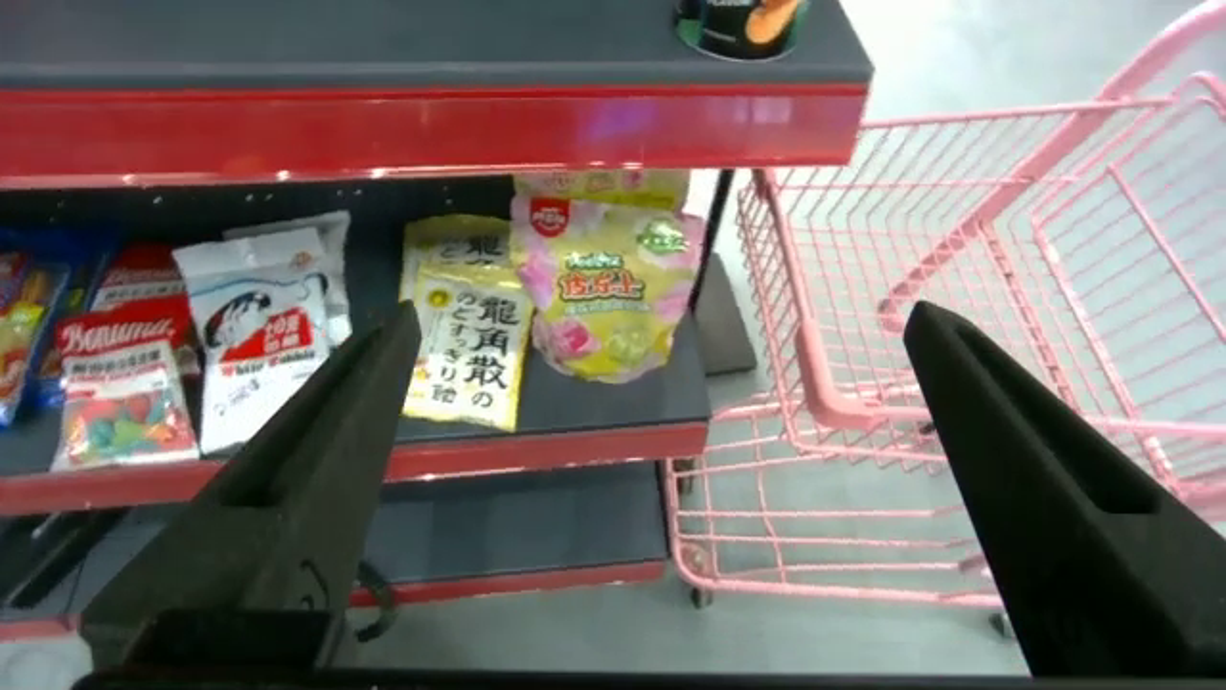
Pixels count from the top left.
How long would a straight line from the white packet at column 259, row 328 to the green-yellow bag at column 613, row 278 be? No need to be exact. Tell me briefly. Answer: It comes to 37 cm.
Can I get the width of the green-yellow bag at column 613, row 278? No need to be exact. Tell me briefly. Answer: Maybe 16 cm.
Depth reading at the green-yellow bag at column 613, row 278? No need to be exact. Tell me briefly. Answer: The green-yellow bag at column 613, row 278 sits about 58 cm away.
